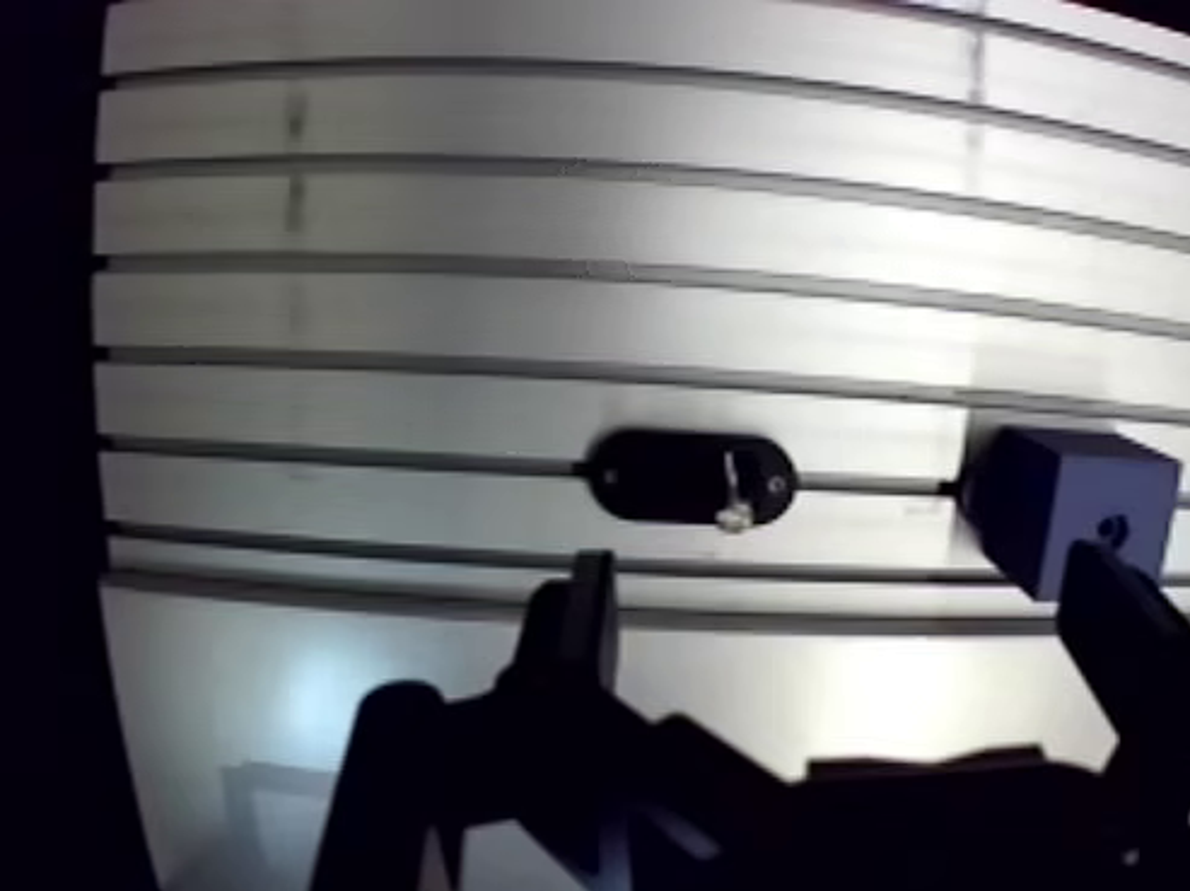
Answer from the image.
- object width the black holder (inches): 1.8
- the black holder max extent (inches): 4.5
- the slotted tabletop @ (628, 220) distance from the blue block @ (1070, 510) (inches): 10.1
